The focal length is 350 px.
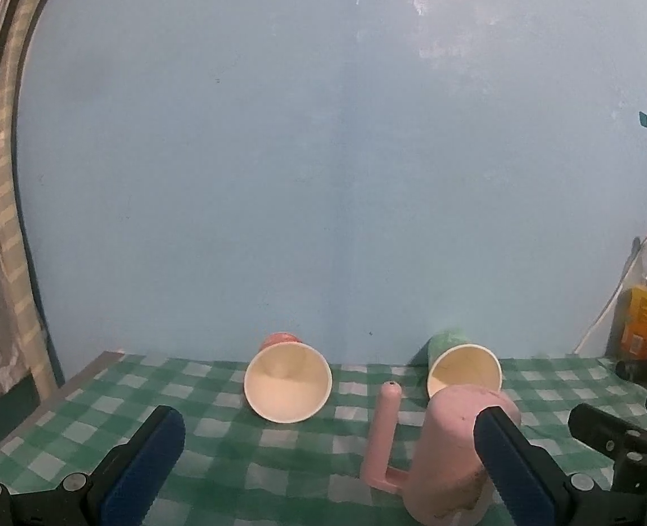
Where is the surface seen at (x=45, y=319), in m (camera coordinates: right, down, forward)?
(-0.483, 0.079, 0.453)

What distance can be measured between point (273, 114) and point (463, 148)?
25.4 cm

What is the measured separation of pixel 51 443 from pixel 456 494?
1.201ft

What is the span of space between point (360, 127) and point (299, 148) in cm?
8.1

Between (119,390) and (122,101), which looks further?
(122,101)

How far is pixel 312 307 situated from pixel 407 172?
0.217 m

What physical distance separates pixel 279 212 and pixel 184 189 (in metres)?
0.133

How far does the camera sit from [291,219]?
0.438 meters

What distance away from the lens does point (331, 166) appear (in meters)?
0.428

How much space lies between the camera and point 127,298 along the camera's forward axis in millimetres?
451

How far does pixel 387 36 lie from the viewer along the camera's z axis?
396 millimetres

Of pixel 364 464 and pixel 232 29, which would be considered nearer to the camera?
pixel 364 464

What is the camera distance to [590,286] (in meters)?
0.459

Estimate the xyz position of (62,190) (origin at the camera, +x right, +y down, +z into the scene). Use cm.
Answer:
(-40.5, -12.8, 42.2)

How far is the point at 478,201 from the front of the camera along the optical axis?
1.434 ft

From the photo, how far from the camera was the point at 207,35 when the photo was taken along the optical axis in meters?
0.392

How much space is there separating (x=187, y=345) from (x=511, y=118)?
57.0 cm

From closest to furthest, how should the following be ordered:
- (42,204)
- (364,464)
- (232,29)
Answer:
(364,464), (232,29), (42,204)

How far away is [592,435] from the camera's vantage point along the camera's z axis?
0.110m

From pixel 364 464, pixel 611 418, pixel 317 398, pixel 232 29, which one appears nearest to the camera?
pixel 611 418

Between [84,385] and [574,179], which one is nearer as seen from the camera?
[84,385]

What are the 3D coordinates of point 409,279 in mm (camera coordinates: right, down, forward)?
(114, 21, 453)

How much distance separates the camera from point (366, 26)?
0.393 m
